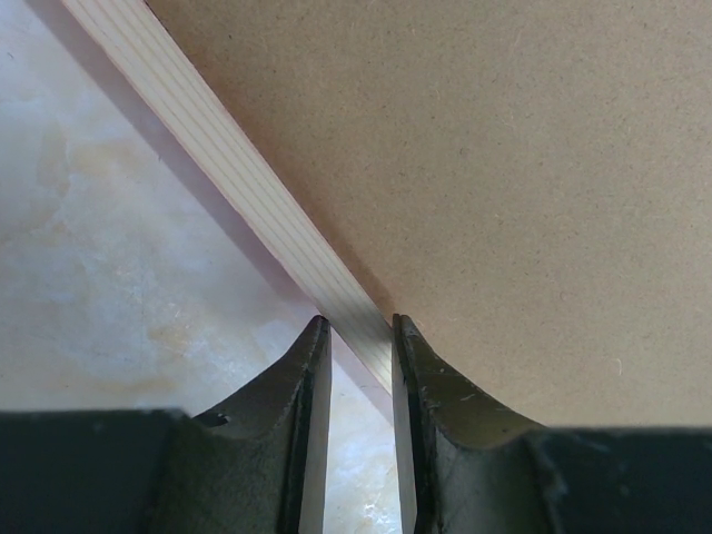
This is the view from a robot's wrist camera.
- nearest pick (the spot at pixel (x=324, y=41), the brown backing board at (x=551, y=167)): spot at pixel (x=324, y=41)
- the brown backing board at (x=551, y=167) ↔ the spot at pixel (x=270, y=314) distance (centimetres): 10.6
- the spot at pixel (x=270, y=314) depth from viewpoint (centimetres): 16.0
- distance the spot at pixel (x=60, y=124) to the spot at pixel (x=324, y=41) (centimetres): 7.4
- the spot at pixel (x=28, y=292) to the spot at pixel (x=213, y=148) dist (centimetres): 7.0
- the spot at pixel (x=60, y=124) distance from lens (centimetres): 12.8
